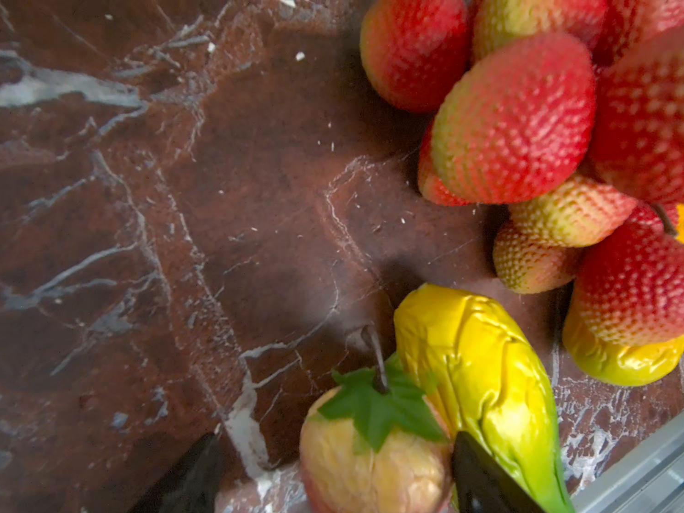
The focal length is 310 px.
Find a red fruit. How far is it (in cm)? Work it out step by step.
Location: (414, 33)
Endpoints: (361, 56), (468, 56)
Span in the image = 468 − 361 = 107 px
Actual span ≈ 3.5 cm
Depth = focal length × actual span / span in the image = 310 × 3.5 / 107 = 10.1 cm
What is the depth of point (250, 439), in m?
0.12
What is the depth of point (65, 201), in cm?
9.1
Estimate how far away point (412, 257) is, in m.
0.14
